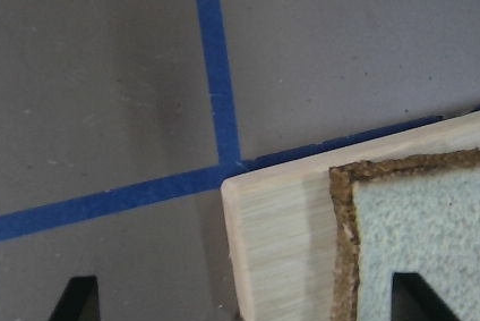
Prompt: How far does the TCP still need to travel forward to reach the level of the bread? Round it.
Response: About 7 cm, forward only.

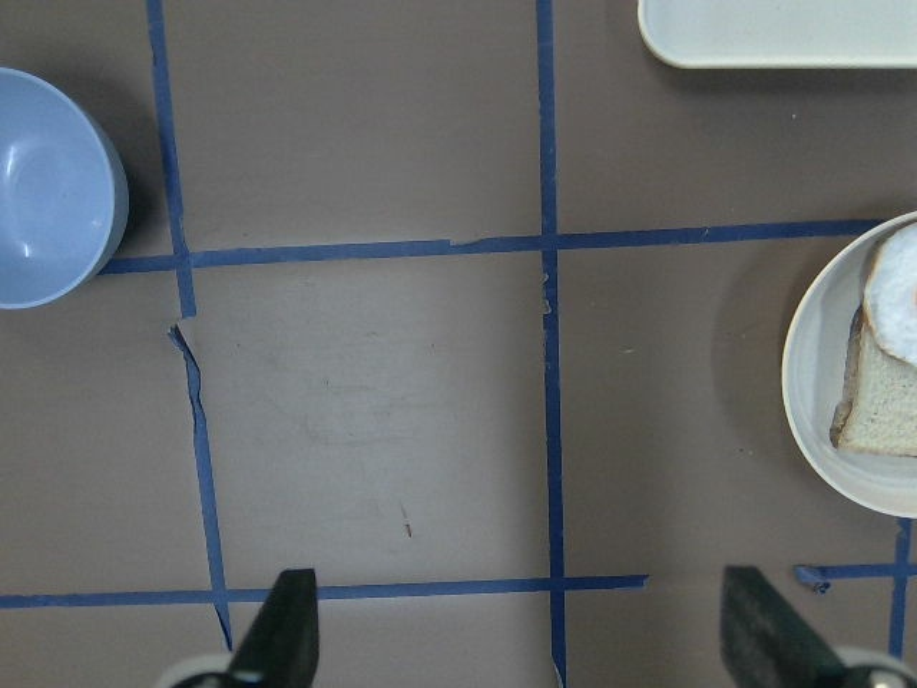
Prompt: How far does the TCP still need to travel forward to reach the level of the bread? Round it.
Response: About 27 cm, forward only.

